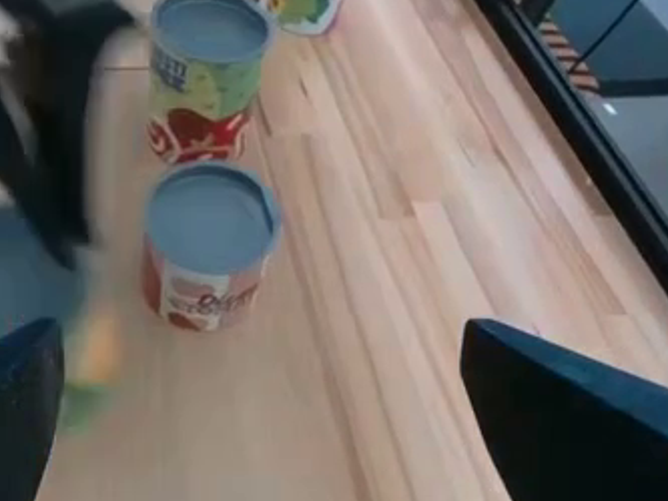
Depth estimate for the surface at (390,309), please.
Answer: approx. 42.2 cm
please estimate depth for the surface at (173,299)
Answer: approx. 31.9 cm
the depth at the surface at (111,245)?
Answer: approx. 35.5 cm
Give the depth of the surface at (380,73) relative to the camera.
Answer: approx. 55.3 cm
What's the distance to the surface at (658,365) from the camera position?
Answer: approx. 45.8 cm
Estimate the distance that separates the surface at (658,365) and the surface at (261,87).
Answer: approx. 33.1 cm
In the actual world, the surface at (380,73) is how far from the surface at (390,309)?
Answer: approx. 22.6 cm
